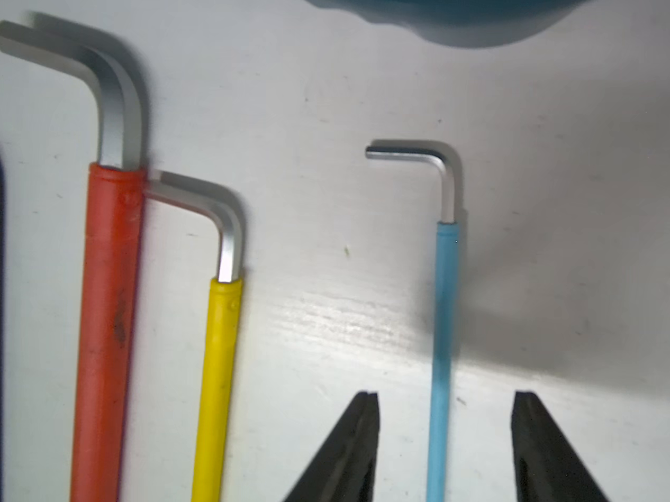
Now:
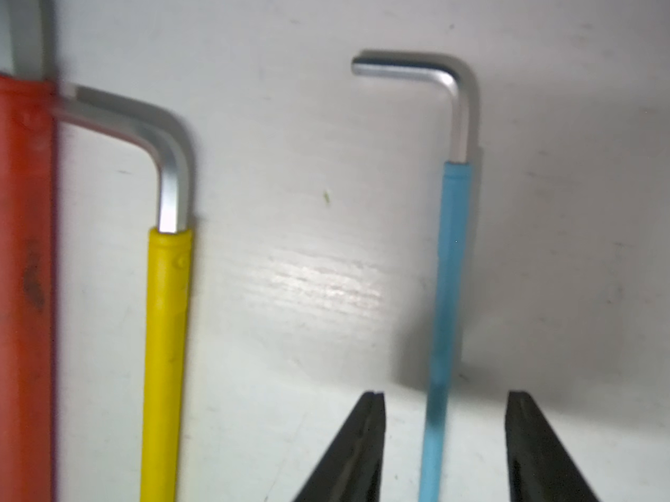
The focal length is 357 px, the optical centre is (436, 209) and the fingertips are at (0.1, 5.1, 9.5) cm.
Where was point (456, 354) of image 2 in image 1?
[453, 380]
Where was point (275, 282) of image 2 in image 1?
[305, 320]
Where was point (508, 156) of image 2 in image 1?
[487, 216]
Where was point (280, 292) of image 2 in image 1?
[309, 328]
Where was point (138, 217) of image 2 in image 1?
[201, 270]
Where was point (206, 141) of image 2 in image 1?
[255, 210]
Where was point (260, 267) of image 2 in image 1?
[294, 308]
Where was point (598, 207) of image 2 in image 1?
[563, 253]
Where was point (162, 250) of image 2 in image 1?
[219, 296]
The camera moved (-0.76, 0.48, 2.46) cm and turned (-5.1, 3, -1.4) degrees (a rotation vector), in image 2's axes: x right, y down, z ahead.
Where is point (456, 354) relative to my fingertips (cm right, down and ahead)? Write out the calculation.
Same point in image 1: (453, 380)
Lens distortion: small
Without the rotation = (453, 380) rotated by (5.1, -3, 1.4) degrees = (430, 342)
Shift in x = 430 - 456 = -26 px
Pixels from centre = 430 - 436 = -6 px
Depth = (focal length * move right - pixels from centre * move ahead) / shift = (357 * (-0.76) - (-6) * 2.46) / (-26) = (-271.32 - (-14.76)) / (-26) = -256.56 / (-26) = 9.9 cm
Right of the camera ≈ 0.5 cm
Down from the camera ≈ 3.7 cm
From the fingertips = (right, down, depth) - fingertips = (0.5, 3.7, 9.9) - (0.1, 5.1, 9.5) = (0.4, -1.4, 0.4) cm
Between the fingers? maybe
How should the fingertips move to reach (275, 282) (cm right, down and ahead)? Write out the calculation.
Same point in image 1: (305, 320)
Lens distortion: small
Without the rotation = (305, 320) rotated by (5.1, -3, 1.4) degrees = (284, 285)
Shift in x = 284 - 275 = 9 px, too small to triangulate
Estimated depth ≈ 10.5 cm
Right of the camera ≈ -4.8 cm
Down from the camera ≈ 2.0 cm
From the fingertips = (right, down, depth) - fingertips = (-4.8, 2.0, 10.5) - (0.1, 5.1, 9.5) = (-4.9, -3.1, 1.0) cm
Between the fingers? no
